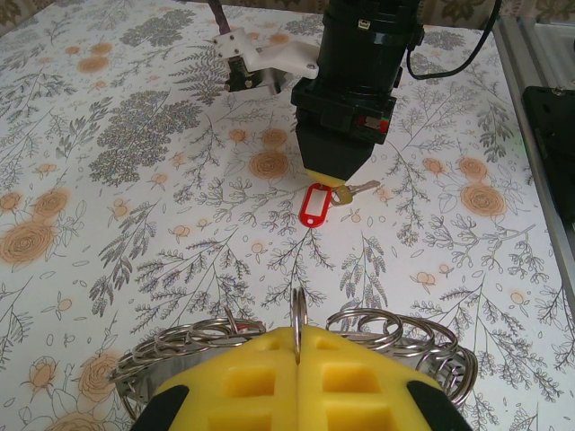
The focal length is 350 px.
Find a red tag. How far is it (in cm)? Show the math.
Pixel: (310, 219)
Edge pixels: (303, 202), (327, 208)
Size in the image = sqrt((327 - 303)^2 + (208 - 202)^2) = 25 px
Physical size ≈ 2.2 cm
Depth = focal length * physical size / size in the image = 350 * 2.2 / 25 = 30.8 cm
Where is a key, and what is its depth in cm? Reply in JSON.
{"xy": [344, 192], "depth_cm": 32.1}
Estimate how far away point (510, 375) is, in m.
0.227
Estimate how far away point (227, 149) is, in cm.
36.0
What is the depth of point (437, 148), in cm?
36.1
